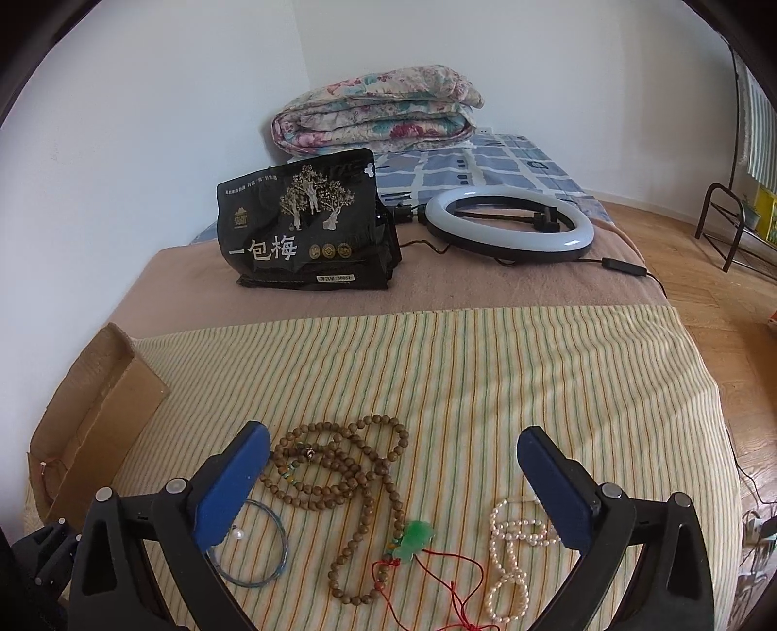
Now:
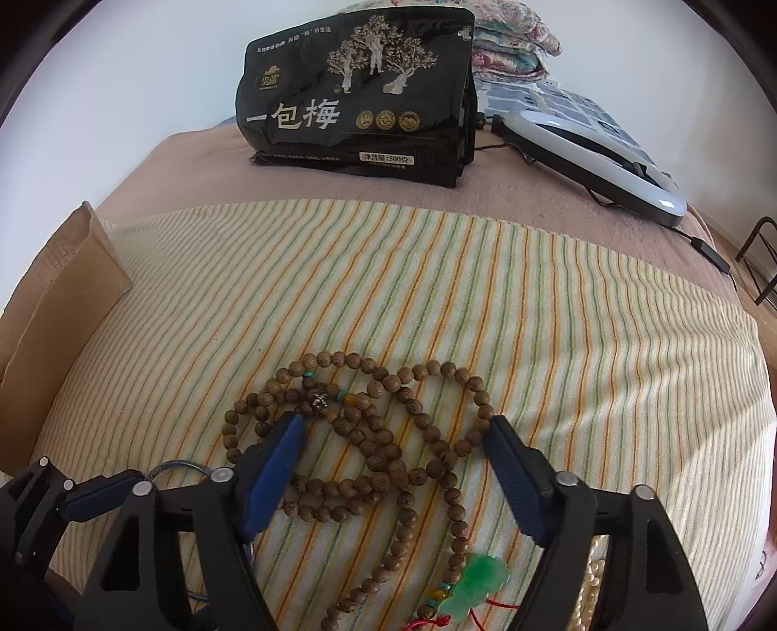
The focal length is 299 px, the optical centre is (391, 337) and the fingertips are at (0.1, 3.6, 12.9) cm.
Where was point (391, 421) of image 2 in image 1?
[353, 453]
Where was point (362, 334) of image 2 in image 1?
[332, 408]
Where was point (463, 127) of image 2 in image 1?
[384, 241]
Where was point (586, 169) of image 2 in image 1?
[490, 244]
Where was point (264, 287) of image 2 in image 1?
[271, 386]
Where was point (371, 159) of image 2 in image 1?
[325, 280]
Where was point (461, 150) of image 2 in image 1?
[387, 260]
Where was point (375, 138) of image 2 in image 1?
[324, 264]
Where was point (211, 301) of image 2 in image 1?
[237, 398]
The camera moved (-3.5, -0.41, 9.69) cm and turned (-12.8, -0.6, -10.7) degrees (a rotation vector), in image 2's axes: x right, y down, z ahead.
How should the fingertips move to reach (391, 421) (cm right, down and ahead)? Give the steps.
Match in image 1: (353, 453)
Lens distortion: too large to triangulate
Depth by eye ≈ 11.5 cm
Right of the camera ≈ 0.0 cm
Down from the camera ≈ 3.4 cm
From the fingertips = (right, down, depth) − fingertips = (0.0, 3.4, 11.5) − (0.1, 3.6, 12.9) = (-0.1, -0.2, -1.4) cm
Between the fingers? yes
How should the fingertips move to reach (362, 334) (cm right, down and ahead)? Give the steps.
Match in image 1: (332, 408)
Lens distortion: too large to triangulate
Depth by eye ≈ 13.8 cm
Right of the camera = (x − centre x) × depth ÷ focal length = (362 − 391) × 13.8 ÷ 299 = -1.3 cm
Down from the camera = (y − centre y) × depth ÷ focal length = (334 − 337) × 13.8 ÷ 299 = -0.1 cm
From the fingertips = (right, down, depth) − fingertips = (-1.3, -0.1, 13.8) − (0.1, 3.6, 12.9) = (-1.4, -3.7, 0.9) cm
Between the fingers? no
